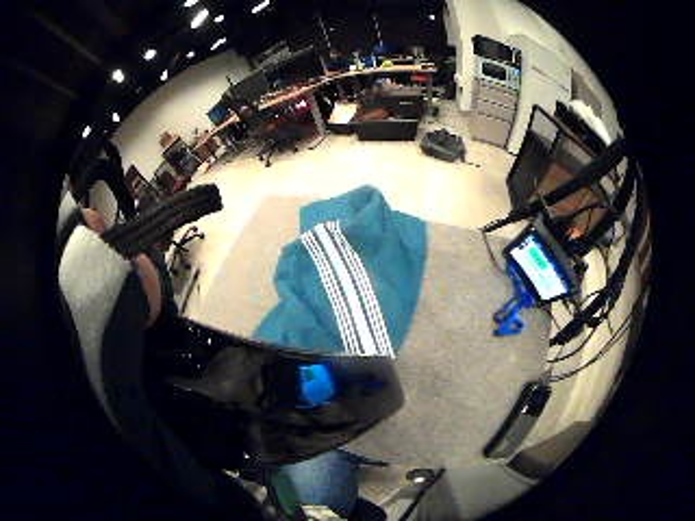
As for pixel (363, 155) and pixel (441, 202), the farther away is pixel (363, 155).
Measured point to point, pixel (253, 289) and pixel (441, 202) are 1.149 m apart.
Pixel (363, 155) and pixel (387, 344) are 1.634 m apart.
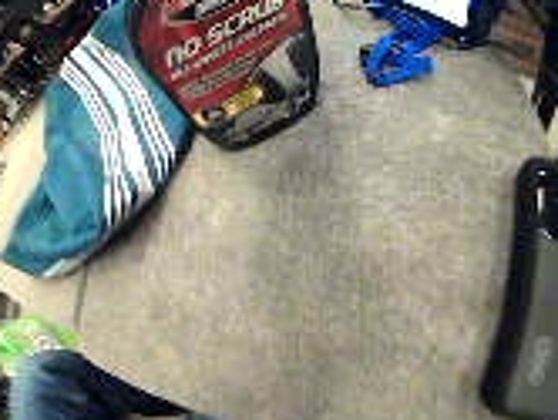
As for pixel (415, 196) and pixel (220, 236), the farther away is pixel (220, 236).
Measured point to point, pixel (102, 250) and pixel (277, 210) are 0.168 m apart.
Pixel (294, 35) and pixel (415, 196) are 0.121 m apart.
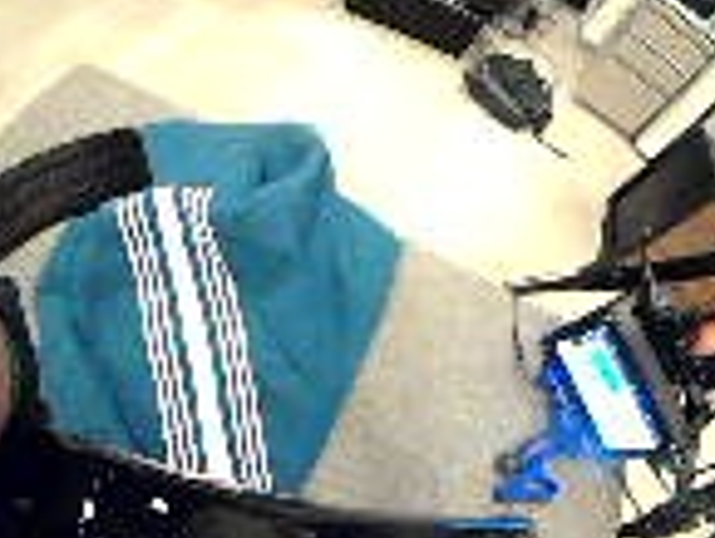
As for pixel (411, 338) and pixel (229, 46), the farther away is pixel (229, 46).
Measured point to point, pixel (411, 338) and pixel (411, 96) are 1.342 m apart.
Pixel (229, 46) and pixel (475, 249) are 1.383 m apart.
